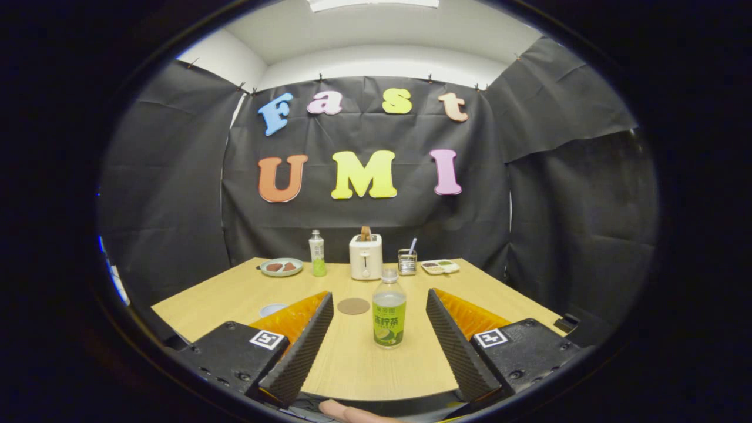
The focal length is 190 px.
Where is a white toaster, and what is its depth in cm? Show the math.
Position in the image: (366, 257)
Edges: (350, 257), (382, 256)
Size in the image = sqrt((382 - 350)**2 + (257 - 256)**2) = 32 px
True size ~ 12.0 cm
Depth = focal length * true size / size in the image = 190 * 12.0 / 32 = 71.2 cm
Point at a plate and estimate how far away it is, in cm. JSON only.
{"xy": [283, 260], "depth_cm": 81.2}
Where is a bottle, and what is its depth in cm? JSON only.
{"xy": [390, 298], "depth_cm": 27.4}
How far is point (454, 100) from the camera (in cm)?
100.0
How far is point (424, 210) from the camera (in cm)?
98.1
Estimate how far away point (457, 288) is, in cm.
55.9
